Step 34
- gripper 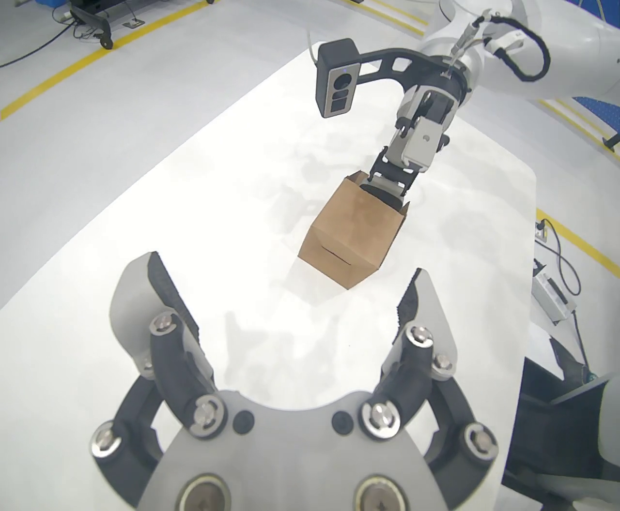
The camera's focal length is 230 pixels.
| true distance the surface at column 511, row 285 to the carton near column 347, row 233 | 0.329 m |
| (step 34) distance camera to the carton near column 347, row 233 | 0.238 m |
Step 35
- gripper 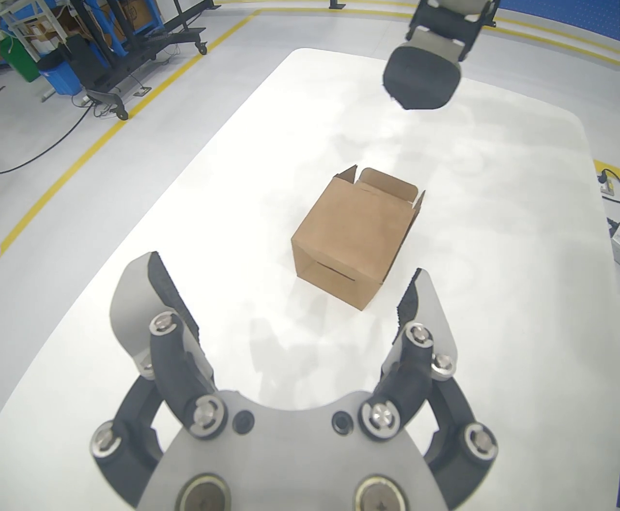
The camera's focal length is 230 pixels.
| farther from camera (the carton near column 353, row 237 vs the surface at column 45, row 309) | the surface at column 45, row 309 |
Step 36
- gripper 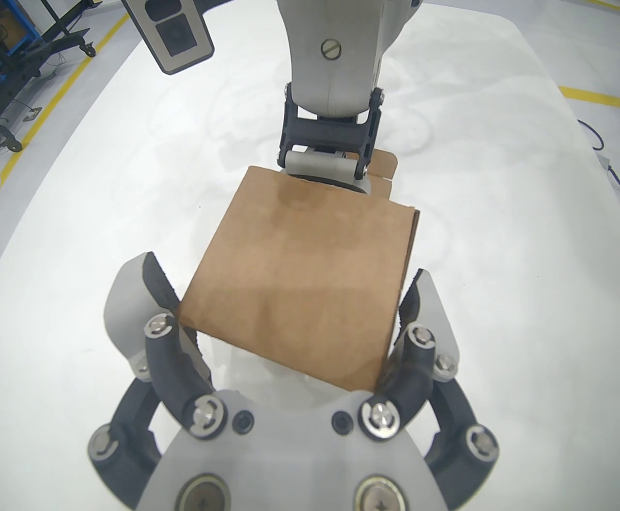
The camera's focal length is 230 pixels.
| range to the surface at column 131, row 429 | 0.065 m |
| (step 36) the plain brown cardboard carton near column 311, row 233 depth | 0.100 m |
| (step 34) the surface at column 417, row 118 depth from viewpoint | 0.196 m |
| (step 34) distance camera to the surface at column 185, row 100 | 1.227 m |
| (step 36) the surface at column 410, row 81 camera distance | 0.263 m |
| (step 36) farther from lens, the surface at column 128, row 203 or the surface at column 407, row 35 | the surface at column 407, row 35 |
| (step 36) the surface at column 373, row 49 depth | 0.083 m |
